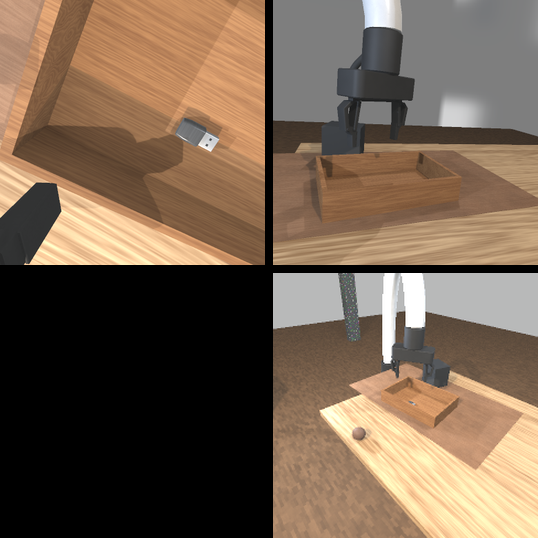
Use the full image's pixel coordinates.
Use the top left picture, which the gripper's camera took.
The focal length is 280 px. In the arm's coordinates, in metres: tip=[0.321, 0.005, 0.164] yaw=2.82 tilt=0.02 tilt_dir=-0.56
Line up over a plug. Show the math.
Plug: pixel (196, 134)
Where the gripper would land: (184, 115)
Error right in the picture ~ 0.009 m
Error up in the picture ~ -0.013 m
Picture right, in the arm's axes = (cos(yaw), sin(yaw)) = (cos(2.82), sin(2.82)) = (-0.949, 0.316)
Picture up, in the arm's axes = (-sin(yaw), cos(yaw)) = (-0.316, -0.949)
Move = error right * picture right + error up * picture up = 0.009 * (-0.949, 0.316) + (-0.013) * (-0.316, -0.949) = (-0.004, 0.015) m
Target = tip + move = (0.321, 0.005) + (-0.004, 0.015) = (0.317, 0.020) m
Length of the move = sqrt((-0.004)**2 + 0.015**2) = 0.016 m
Already lined up (within 0.02 m)? 0.016 < 0.02, so yes
